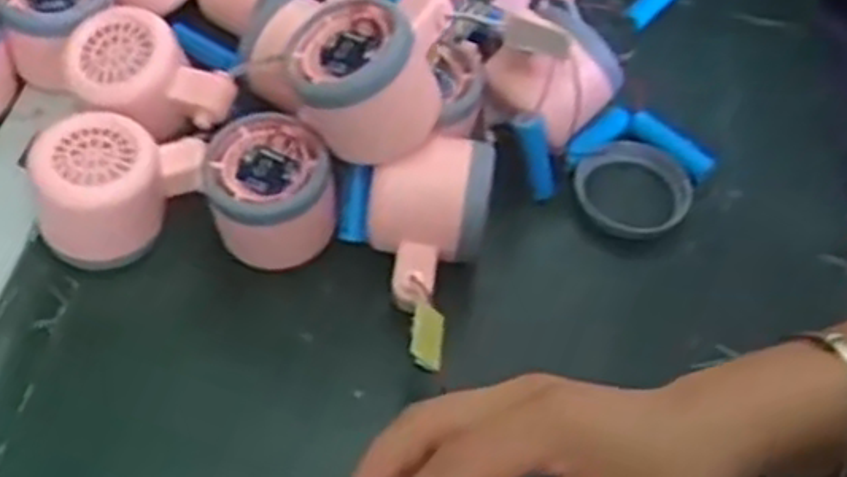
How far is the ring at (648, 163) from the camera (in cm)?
51.4
